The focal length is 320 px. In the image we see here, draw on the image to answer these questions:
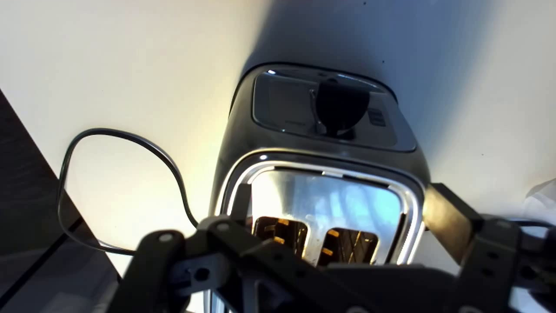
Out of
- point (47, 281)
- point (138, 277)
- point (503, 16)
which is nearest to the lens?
point (138, 277)

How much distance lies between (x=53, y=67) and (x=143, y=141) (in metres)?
0.12

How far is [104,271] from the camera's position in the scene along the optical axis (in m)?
1.30

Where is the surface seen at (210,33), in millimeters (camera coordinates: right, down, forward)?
(-72, -130, 331)

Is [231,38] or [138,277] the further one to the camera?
[231,38]

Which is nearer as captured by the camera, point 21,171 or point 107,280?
point 21,171

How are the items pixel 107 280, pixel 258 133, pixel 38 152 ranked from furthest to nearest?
1. pixel 107 280
2. pixel 38 152
3. pixel 258 133

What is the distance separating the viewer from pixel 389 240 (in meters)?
0.21

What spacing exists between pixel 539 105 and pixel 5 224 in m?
1.78

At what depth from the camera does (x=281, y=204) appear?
8.09 inches

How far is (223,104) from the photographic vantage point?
0.36 m

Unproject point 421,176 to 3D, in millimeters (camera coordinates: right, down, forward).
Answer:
(89, 11, 200)

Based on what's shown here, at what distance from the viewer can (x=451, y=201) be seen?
0.14 meters

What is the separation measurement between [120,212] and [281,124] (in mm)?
331

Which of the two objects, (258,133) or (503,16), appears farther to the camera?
(503,16)

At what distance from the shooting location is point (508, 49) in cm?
33.1

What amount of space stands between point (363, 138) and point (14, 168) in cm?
89.1

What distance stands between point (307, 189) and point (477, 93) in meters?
0.27

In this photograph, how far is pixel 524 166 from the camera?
0.39 meters

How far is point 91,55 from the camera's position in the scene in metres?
0.34

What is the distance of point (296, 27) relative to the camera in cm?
32.7

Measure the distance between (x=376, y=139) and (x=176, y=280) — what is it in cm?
16.1

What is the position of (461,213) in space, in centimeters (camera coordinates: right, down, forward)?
(7.3, 2.2, 12.8)
